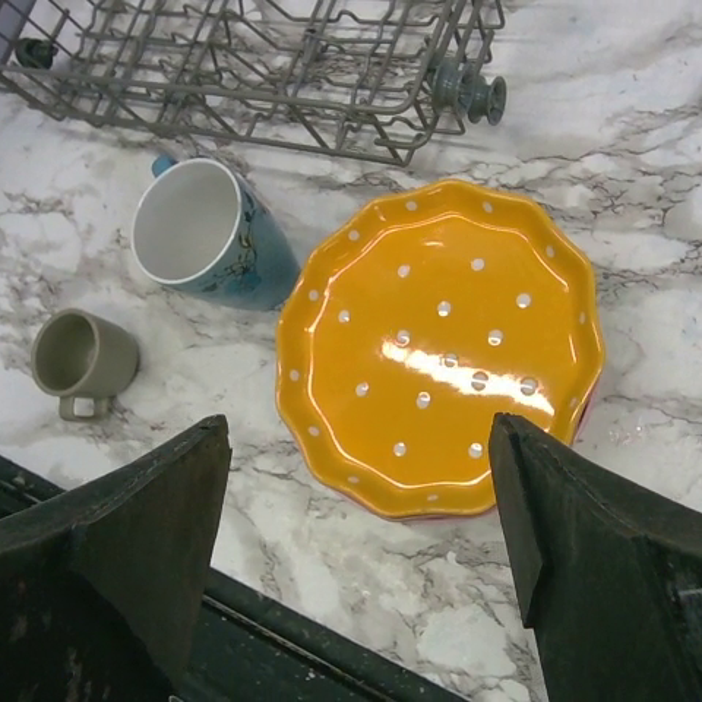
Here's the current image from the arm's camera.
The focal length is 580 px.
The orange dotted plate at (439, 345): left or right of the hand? right
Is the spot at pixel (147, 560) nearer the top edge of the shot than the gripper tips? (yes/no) no
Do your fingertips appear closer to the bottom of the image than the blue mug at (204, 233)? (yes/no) yes
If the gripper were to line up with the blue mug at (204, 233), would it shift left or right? left
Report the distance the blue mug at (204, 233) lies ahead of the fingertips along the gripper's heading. approx. 23.9 cm
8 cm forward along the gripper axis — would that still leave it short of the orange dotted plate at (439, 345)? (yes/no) yes
